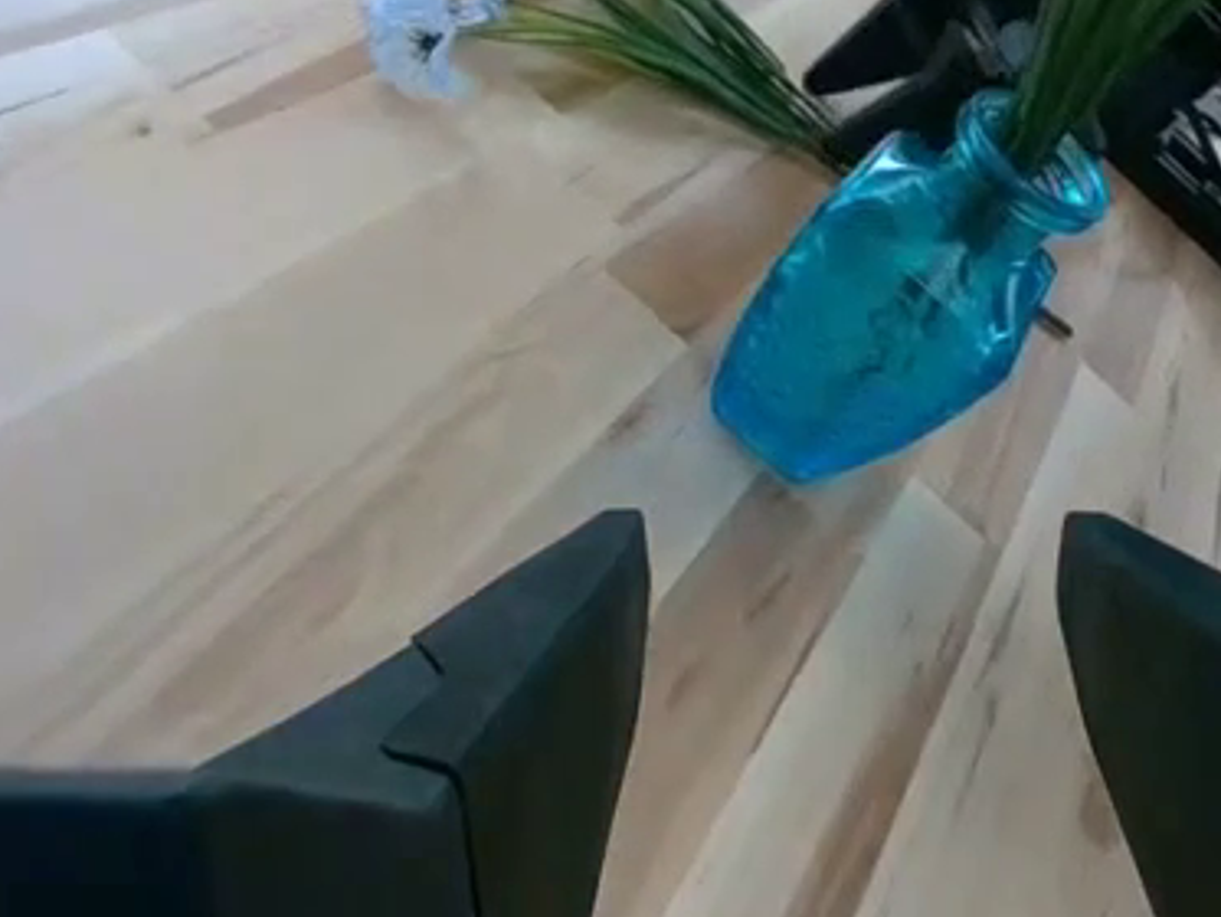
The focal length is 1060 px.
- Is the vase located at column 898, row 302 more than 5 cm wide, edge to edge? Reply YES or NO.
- YES
